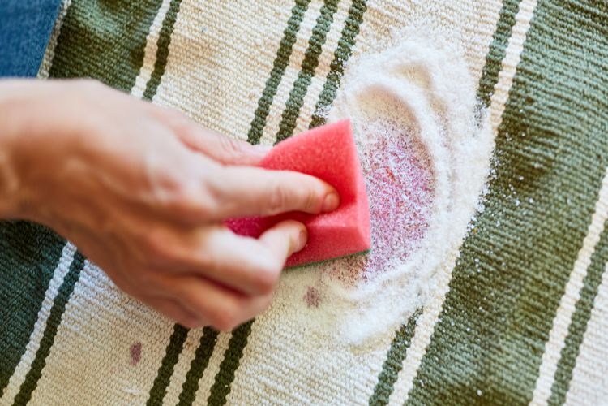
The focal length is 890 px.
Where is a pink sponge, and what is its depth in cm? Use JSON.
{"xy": [336, 172], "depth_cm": 46.7}
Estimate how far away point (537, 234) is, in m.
0.473
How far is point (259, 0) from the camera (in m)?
0.523
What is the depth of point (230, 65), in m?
0.519
